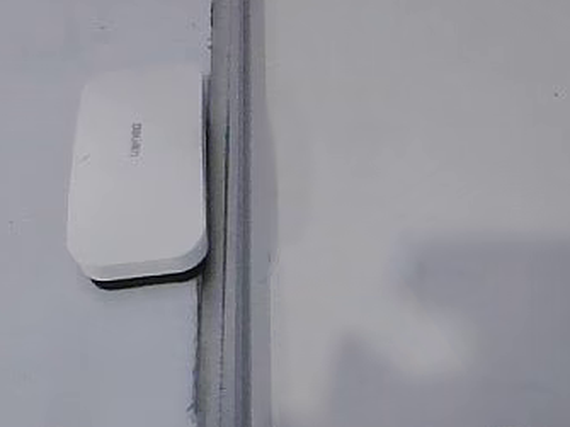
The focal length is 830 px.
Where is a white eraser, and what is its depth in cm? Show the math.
Position in the image: (138, 148)
Edges: (72, 175), (203, 172)
Apparent size = sqrt((203 - 72)^2 + (175 - 172)^2) = 131 px
Actual size ≈ 6.0 cm
Depth = focal length * actual size / apparent size = 830 * 6.0 / 131 = 38.0 cm
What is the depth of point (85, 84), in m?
0.47
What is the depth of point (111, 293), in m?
0.37
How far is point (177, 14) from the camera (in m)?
0.50
